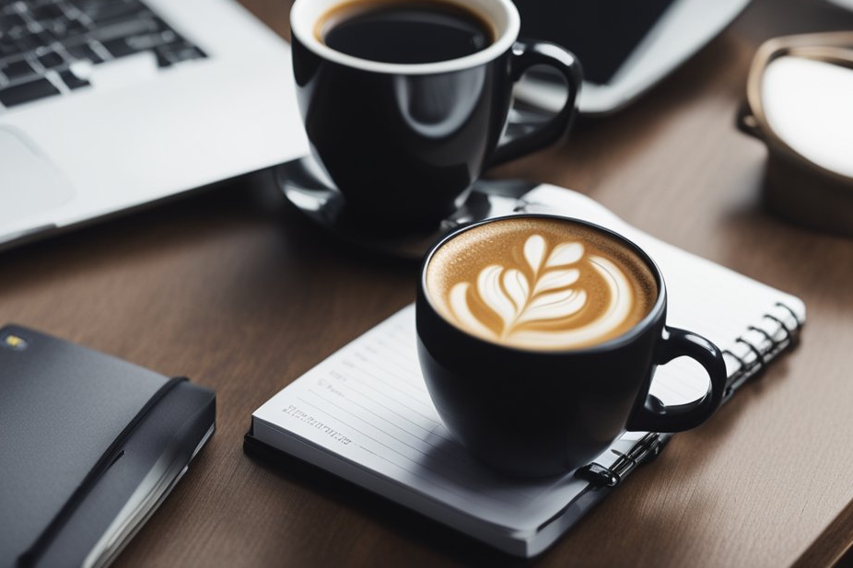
In terms of distance to the camera, which is greater: the black coffee mug near (557, 383) or the laptop key near (26, 92)?
Looking at the black coffee mug near (557, 383) and the laptop key near (26, 92), the one further back is the laptop key.
Need to know how long the spiral notebook near (457, 490) is before moving on. Use mm. A rough figure will do.
The object referred to as the spiral notebook near (457, 490) is roughly 202 mm long.
What gripper opening do I need for the black coffee mug near (557, 383), in mm? A rough figure will do.
The width of the black coffee mug near (557, 383) is 100 mm.
What width must the gripper clear to close on the black latte mug near (549, 343), in mm? A rough figure will do.
Side to side, the width of the black latte mug near (549, 343) is about 108 mm.
Need depth of the spiral notebook near (457, 490) from the camera. Use mm. A rough figure will do.
The distance from the camera to the spiral notebook near (457, 490) is 606 mm.
